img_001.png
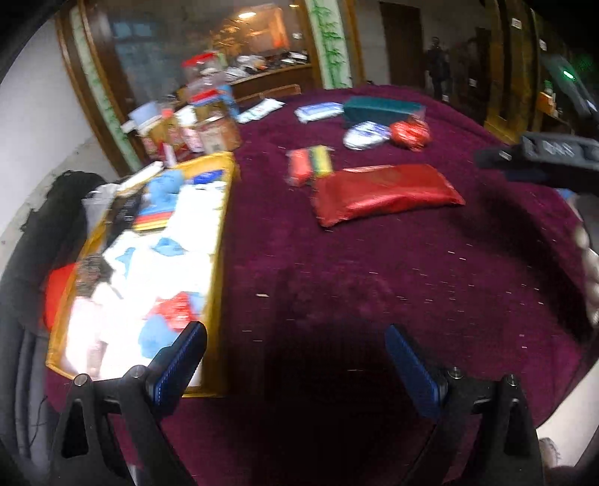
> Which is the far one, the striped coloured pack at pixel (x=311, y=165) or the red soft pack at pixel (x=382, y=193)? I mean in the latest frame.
The striped coloured pack.
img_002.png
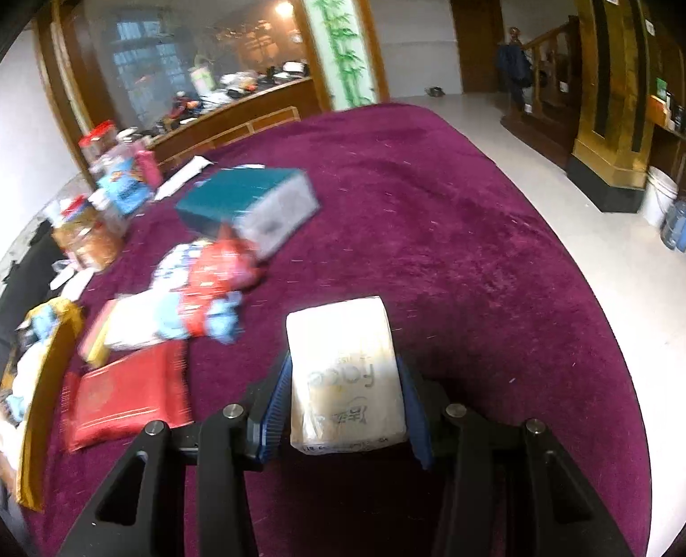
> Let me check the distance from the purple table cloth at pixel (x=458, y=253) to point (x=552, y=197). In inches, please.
I'd say 70.6 inches.
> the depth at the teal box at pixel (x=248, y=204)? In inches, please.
8.3 inches.
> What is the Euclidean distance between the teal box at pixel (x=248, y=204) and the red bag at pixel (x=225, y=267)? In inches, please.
I get 2.2 inches.
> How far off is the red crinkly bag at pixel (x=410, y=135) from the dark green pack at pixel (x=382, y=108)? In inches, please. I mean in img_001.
About 3.0 inches, straight-line.
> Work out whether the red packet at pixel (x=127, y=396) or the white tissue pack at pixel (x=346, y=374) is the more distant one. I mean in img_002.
It would be the red packet.
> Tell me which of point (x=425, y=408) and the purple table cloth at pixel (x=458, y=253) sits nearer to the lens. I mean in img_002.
Point (x=425, y=408) is the nearer one.
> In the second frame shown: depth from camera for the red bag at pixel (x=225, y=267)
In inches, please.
Somewhere near 7.7 inches.
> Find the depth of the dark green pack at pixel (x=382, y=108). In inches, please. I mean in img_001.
The dark green pack at pixel (x=382, y=108) sits about 12.4 inches away.
